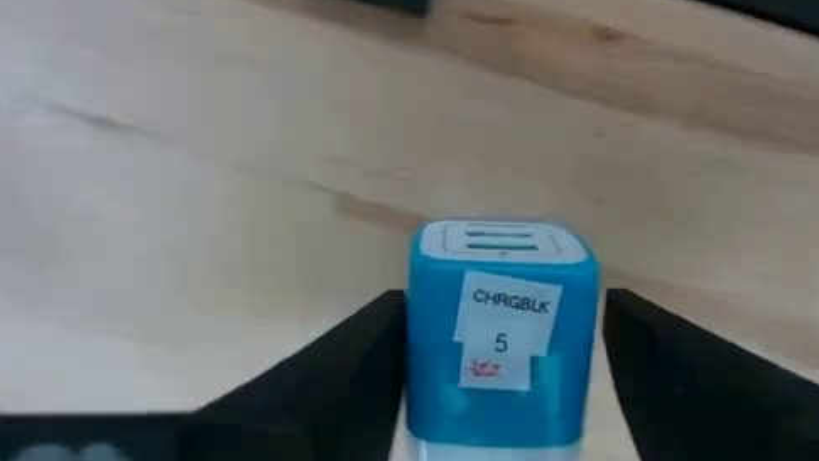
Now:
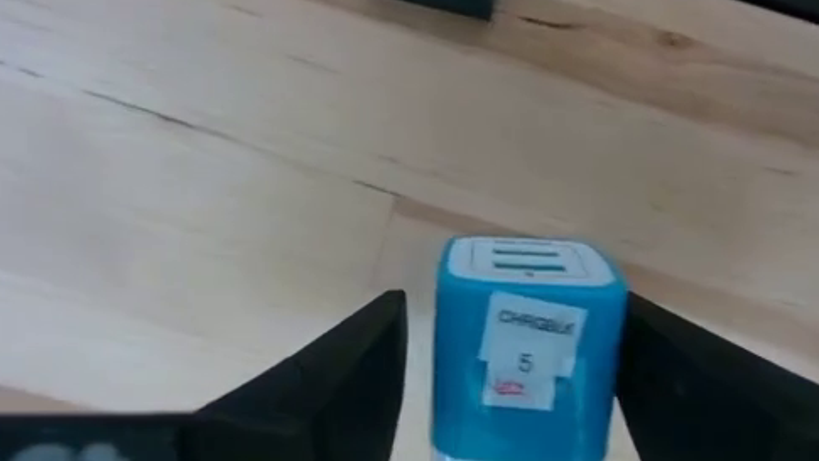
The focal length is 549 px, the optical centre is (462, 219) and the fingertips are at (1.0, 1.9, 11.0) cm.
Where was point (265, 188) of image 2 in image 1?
[212, 192]
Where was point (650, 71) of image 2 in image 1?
[588, 66]
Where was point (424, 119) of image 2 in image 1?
[367, 117]
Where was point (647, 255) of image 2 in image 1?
[599, 250]
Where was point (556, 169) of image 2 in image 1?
[501, 165]
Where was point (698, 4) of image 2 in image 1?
out of view
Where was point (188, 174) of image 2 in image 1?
[133, 180]
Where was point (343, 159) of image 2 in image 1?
[289, 161]
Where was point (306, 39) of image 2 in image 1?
[242, 38]
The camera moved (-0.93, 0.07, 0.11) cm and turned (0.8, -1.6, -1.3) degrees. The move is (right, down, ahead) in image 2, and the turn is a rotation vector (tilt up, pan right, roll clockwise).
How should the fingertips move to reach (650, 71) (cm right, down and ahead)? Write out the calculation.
Same point in image 1: (588, 66)
Lens distortion: small
Corrected for the turn = (588, 66) rotated by (-0.8, 1.6, 1.3) degrees = (607, 76)
Shift in x = 607 − 650 = -43 px
Pixels from centre = 607 − 462 = 145 px
Depth = (focal length × move right − pixels from centre × move ahead) ÷ shift = (549 × (-0.93) − 145 × 0.11) ÷ (-43) = (-510.57 − 15.95) ÷ (-43) = -526.52 ÷ (-43) = 12.2 cm
Right of the camera = (x − centre x) × depth ÷ focal length = (650 − 462) × 12.2 ÷ 549 = 4.2 cm
Down from the camera = (y − centre y) × depth ÷ focal length = (71 − 219) × 12.2 ÷ 549 = -3.3 cm
Offset = (right, down, depth) − fingertips = (4.2, -3.3, 12.2) − (1.0, 1.9, 11.0) = (3.2, -5.2, 1.2) cm
Would the fingertips close on that exact spot? no
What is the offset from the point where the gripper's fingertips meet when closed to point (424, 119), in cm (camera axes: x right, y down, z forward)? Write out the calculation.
Same point in image 1: (367, 117)
Lens distortion: small
Corrected for the turn = (367, 117) rotated by (-0.8, 1.6, 1.3) degrees = (385, 123)
Shift in x = 385 − 424 = -39 px
Pixels from centre = 385 − 462 = -77 px
Depth = (focal length × move right − pixels from centre × move ahead) ÷ shift = (549 × (-0.93) − (-77) × 0.11) ÷ (-39) = (-510.57 − (-8.47)) ÷ (-39) = -502.1 ÷ (-39) = 12.9 cm
Right of the camera = (x − centre x) × depth ÷ focal length = (424 − 462) × 12.9 ÷ 549 = -0.9 cm
Down from the camera = (y − centre y) × depth ÷ focal length = (119 − 219) × 12.9 ÷ 549 = -2.3 cm
Offset = (right, down, depth) − fingertips = (-0.9, -2.3, 12.9) − (1.0, 1.9, 11.0) = (-1.9, -4.2, 1.9) cm
Would the fingertips close on that exact spot? no
